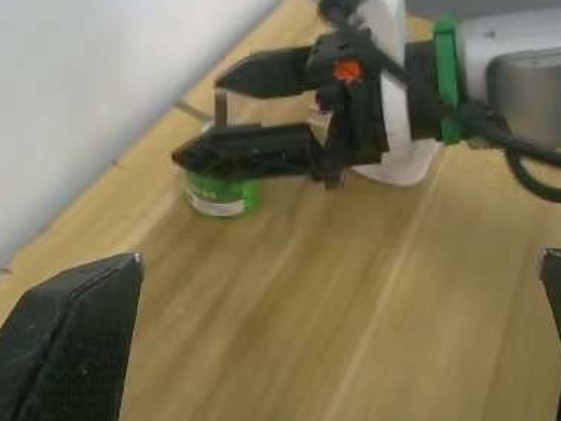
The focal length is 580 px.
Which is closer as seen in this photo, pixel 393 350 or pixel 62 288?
pixel 62 288

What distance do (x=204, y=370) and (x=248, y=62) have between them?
0.169 m

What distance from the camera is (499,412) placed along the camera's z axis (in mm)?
279

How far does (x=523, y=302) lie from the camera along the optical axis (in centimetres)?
32.4

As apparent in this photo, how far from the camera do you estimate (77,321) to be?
7.5cm

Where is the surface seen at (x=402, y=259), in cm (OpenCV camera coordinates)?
(7.2, 2.9, 34.1)

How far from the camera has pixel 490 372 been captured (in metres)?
0.294

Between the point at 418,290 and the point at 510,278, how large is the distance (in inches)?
2.26

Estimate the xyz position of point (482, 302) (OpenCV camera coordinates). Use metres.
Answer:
(0.113, 0.052, 0.322)

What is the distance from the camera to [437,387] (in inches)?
11.28

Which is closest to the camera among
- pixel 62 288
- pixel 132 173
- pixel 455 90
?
pixel 62 288

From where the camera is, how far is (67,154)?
342 mm

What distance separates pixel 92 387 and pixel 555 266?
7.7 cm

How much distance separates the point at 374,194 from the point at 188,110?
0.496 feet

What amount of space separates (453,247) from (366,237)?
0.053m

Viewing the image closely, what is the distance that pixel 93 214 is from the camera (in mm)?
354

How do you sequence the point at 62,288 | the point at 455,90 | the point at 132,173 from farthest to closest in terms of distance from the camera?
1. the point at 132,173
2. the point at 455,90
3. the point at 62,288

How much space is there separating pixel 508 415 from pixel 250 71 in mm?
226

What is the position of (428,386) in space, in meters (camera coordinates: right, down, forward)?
(0.074, 0.088, 0.287)

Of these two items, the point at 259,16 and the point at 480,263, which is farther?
the point at 259,16

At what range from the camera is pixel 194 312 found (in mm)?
311

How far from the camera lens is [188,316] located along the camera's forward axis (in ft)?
1.013
